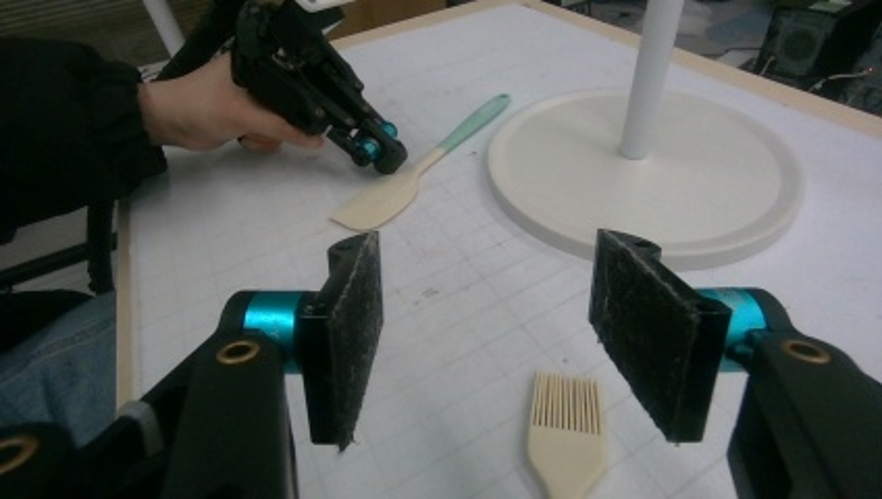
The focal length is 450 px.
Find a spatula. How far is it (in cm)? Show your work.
Position in the image: (564, 437)
Endpoints: (529, 435), (602, 435)
Size in the image = 602 − 529 = 73 px
Real size ≈ 3.0 cm
Depth = focal length × real size ÷ size in the image = 450 × 3.0 ÷ 73 = 18.5 cm
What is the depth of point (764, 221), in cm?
25.9
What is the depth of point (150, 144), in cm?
33.9
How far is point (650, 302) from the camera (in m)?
0.081
